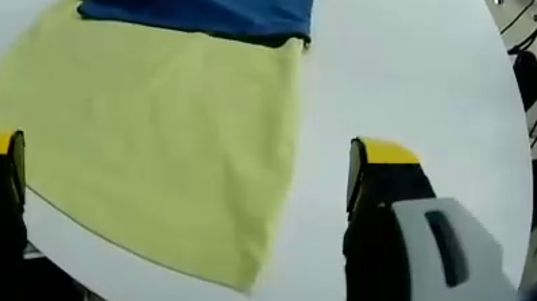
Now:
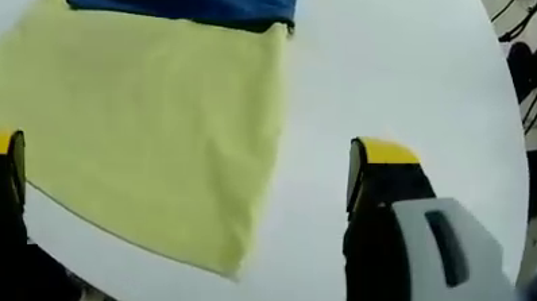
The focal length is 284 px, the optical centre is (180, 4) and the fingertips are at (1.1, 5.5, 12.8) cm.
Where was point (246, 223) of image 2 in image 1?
[262, 240]
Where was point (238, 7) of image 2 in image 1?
[252, 20]
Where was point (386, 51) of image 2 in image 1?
[399, 64]
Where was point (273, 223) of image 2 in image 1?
[287, 237]
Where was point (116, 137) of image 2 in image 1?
[127, 150]
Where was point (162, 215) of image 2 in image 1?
[175, 230]
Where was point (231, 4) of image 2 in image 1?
[245, 17]
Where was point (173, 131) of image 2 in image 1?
[187, 146]
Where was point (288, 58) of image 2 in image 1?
[303, 73]
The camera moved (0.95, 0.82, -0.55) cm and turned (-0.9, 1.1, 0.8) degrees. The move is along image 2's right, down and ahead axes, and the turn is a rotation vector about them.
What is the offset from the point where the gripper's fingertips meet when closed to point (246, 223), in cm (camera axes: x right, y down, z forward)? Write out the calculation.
Same point in image 1: (262, 240)
Lens distortion: too large to triangulate
Estimated depth ≈ 15.1 cm
Right of the camera ≈ 4.6 cm
Down from the camera ≈ 15.3 cm
From the fingertips = (right, down, depth) - fingertips = (4.6, 15.3, 15.1) - (1.1, 5.5, 12.8) = (3.5, 9.8, 2.3) cm
Between the fingers? no
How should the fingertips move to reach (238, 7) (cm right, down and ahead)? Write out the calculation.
Same point in image 1: (252, 20)
Lens distortion: small
Corrected for the turn = (252, 20) rotated by (0.9, -1.1, -0.8) degrees = (246, 15)
Parallax in x = 246 - 238 = 8 px, too small to triangulate
Estimated depth ≈ 31.8 cm
Right of the camera = (x - centre x) × depth / focal length = (238 - 180) × 31.8 / 284 = 6.5 cm
Down from the camera = (y - centre y) × depth / focal length = (7 - 4) × 31.8 / 284 = 0.3 cm
From the fingertips = (right, down, depth) - fingertips = (6.5, 0.3, 31.8) - (1.1, 5.5, 12.8) = (5.4, -5.2, 19.0) cm
Between the fingers? no
